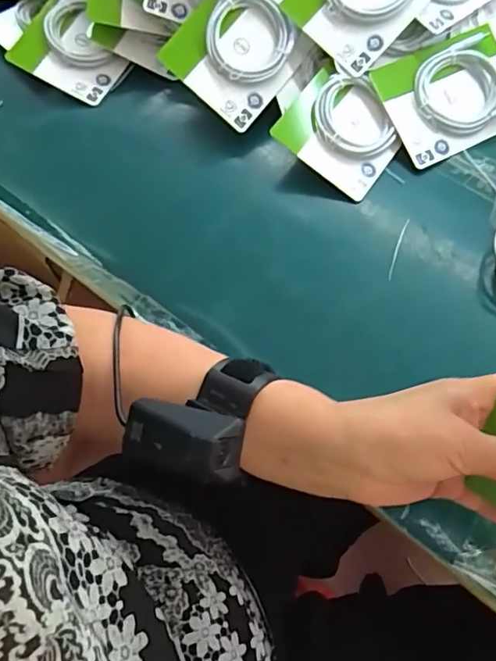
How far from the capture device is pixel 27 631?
0.201 m

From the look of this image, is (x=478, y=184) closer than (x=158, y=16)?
Yes

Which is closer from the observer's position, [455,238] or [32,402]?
[32,402]

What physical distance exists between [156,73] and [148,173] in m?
0.116

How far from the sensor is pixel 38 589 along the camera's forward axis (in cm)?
20.8

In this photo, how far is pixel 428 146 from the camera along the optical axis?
0.467 meters

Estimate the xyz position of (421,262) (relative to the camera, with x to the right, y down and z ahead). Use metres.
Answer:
(0.147, -0.057, 0.431)

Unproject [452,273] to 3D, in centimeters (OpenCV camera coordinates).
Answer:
(17.3, -4.9, 42.7)

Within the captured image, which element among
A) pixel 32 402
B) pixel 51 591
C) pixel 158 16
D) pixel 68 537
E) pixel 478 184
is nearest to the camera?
pixel 51 591

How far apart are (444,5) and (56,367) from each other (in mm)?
464

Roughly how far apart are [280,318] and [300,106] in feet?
0.647

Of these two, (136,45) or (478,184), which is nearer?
(478,184)

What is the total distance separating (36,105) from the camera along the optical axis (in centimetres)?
55.1

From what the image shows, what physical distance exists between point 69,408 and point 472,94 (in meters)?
0.454

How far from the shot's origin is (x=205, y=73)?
1.574ft

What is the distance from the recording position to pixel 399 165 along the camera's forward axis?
0.476m

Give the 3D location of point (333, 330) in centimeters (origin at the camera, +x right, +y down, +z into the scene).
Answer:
(7.0, -0.1, 41.7)

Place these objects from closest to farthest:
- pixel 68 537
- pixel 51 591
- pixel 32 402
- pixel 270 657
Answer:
pixel 51 591
pixel 68 537
pixel 32 402
pixel 270 657

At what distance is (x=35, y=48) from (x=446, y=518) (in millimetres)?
578

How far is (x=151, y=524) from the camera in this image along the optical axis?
40.7cm

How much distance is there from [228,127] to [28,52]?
0.723 feet

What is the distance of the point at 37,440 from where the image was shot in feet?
1.022

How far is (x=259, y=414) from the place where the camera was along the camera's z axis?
0.293 metres
